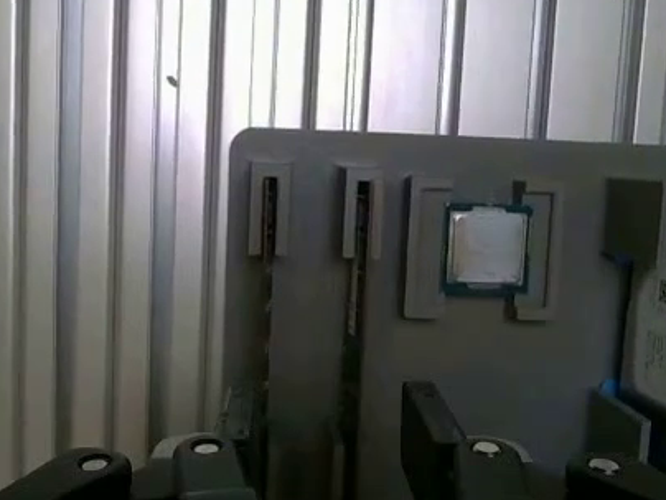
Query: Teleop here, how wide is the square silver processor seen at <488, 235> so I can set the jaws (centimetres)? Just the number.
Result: 3.2
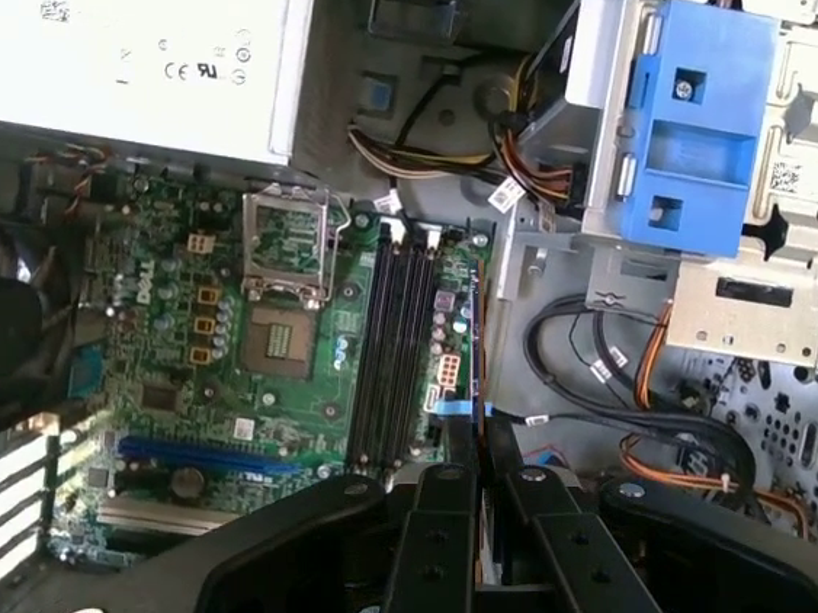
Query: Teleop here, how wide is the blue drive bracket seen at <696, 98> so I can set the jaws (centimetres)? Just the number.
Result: 4.5
